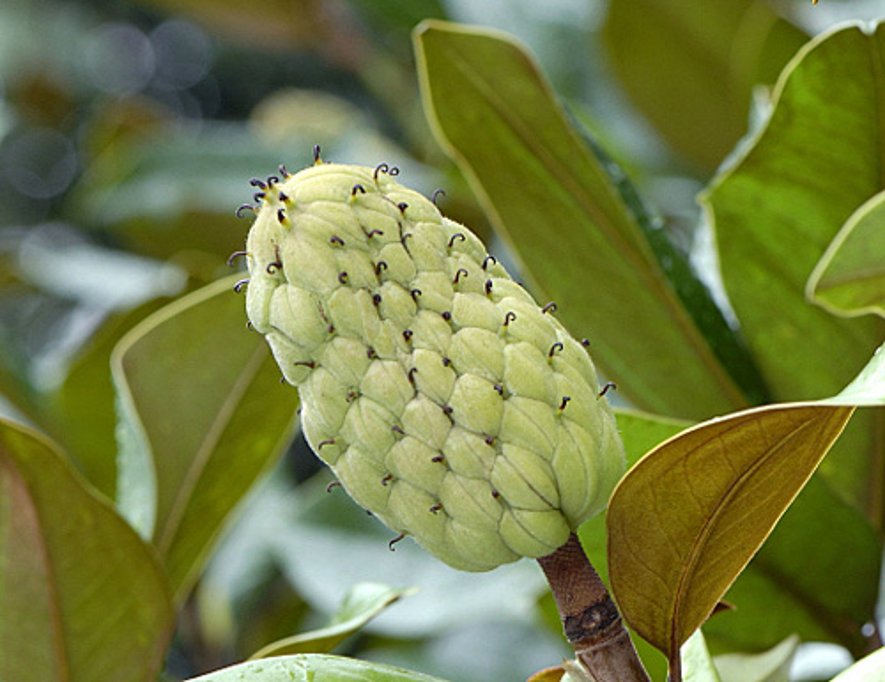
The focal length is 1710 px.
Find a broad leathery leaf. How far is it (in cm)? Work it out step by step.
Position in the image: (567, 220)
Edges: (429, 22), (701, 415)
Span in pixels = sqrt((701 - 429)^2 + (415 - 22)^2) = 478 px
Actual span ≈ 10.5 cm
Depth = focal length * actual span / span in pixels = 1710 * 10.5 / 478 = 37.6 cm
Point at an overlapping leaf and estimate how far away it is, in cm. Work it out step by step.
Position in the image: (195, 422)
Edges: (177, 596), (216, 284)
Span in pixels = sqrt((216 - 177)^2 + (596 - 284)^2) = 314 px
Actual span ≈ 7.5 cm
Depth = focal length * actual span / span in pixels = 1710 * 7.5 / 314 = 40.8 cm
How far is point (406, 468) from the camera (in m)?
0.286
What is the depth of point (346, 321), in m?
0.288
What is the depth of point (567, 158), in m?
0.373
